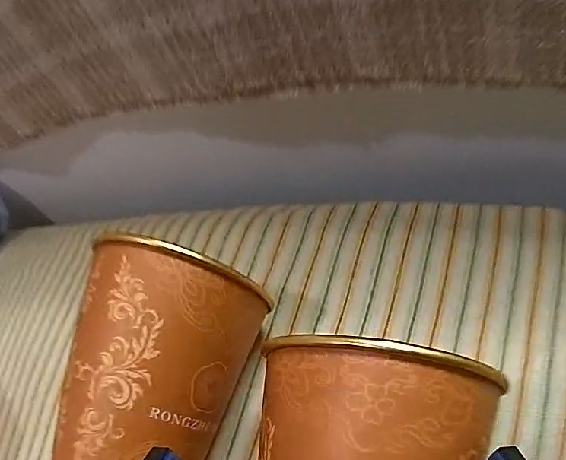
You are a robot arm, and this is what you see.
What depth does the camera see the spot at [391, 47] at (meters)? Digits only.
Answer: 0.156
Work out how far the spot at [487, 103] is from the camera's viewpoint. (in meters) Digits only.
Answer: 0.167
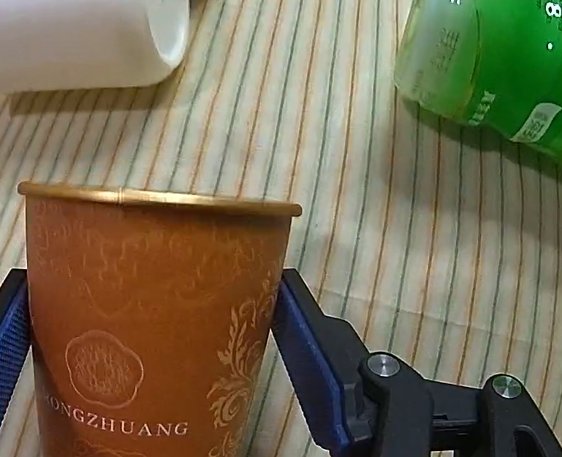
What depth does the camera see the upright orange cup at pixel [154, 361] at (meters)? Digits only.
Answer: 0.083
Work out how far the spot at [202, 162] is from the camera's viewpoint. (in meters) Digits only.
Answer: 0.170
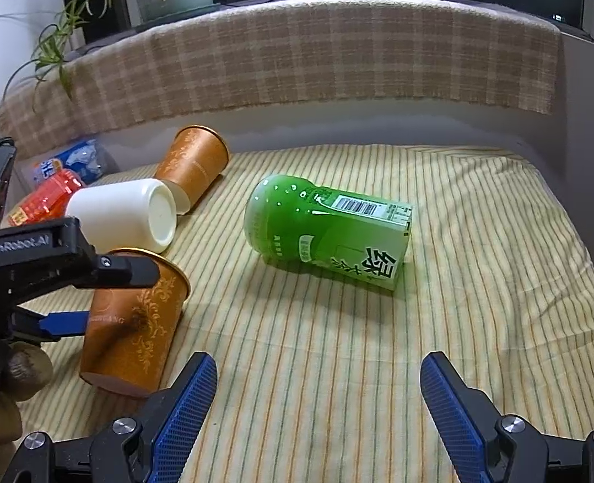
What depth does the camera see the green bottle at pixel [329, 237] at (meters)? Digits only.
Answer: 0.227
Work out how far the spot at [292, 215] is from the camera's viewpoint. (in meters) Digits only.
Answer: 0.233
